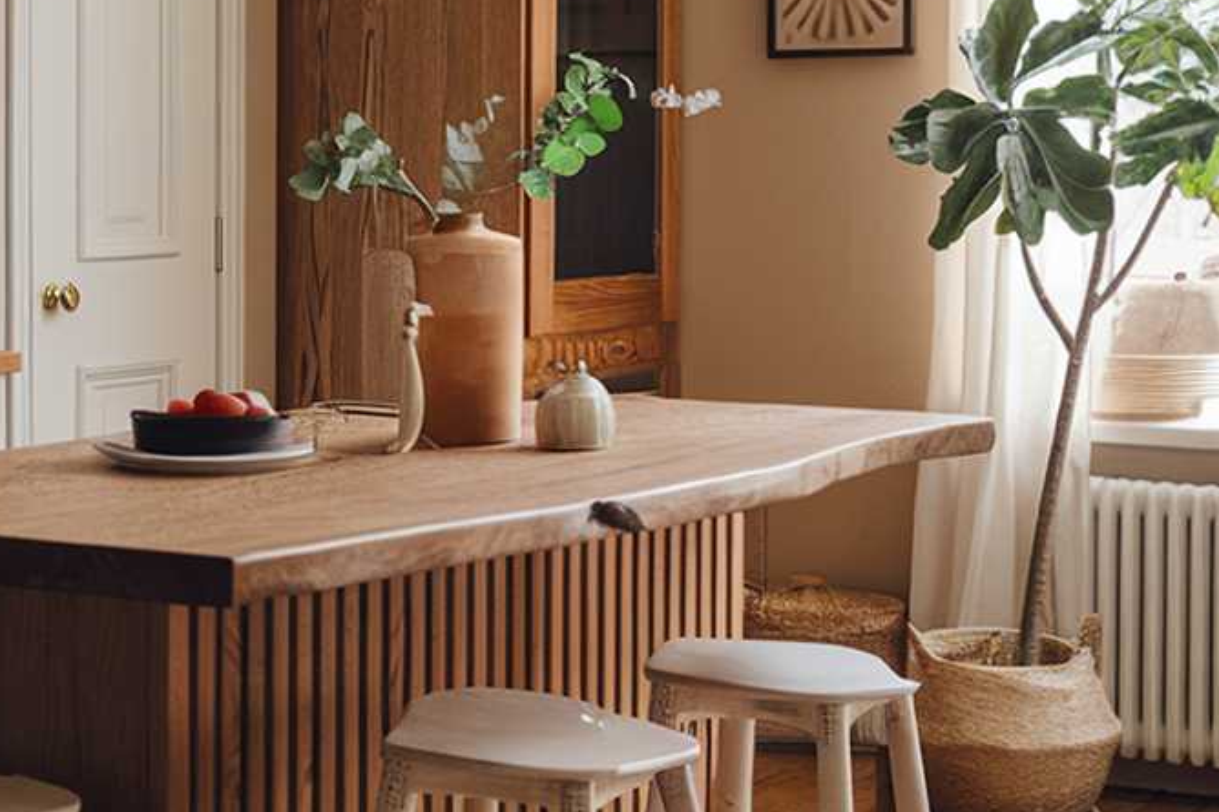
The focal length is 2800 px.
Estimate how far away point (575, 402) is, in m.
3.434
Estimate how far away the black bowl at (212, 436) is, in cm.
321.9
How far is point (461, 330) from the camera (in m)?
3.529
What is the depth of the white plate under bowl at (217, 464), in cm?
319.5
